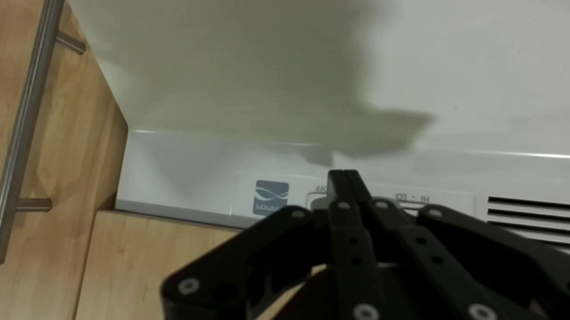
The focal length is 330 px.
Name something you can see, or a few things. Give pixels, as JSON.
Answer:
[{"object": "switch strip", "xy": [450, 202]}]

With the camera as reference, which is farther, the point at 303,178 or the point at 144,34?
the point at 303,178

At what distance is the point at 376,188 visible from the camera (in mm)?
196

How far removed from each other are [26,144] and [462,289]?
272 mm

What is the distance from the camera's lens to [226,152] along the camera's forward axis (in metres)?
0.227

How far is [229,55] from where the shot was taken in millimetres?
160

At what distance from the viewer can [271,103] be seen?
18.6 centimetres

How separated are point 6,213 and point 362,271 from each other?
0.809 feet

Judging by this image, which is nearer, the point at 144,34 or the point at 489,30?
the point at 489,30

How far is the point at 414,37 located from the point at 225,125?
127mm

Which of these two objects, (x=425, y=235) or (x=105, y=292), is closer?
(x=425, y=235)

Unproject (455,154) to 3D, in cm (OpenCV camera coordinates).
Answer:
(9.6, -0.4, 18.7)

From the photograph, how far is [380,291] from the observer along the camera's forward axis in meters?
0.075

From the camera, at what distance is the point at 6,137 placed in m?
0.274

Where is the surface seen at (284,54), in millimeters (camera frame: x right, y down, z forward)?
(-1, -50, 152)

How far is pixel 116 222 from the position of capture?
0.755ft

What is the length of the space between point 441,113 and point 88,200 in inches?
9.50

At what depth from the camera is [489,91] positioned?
0.147 metres
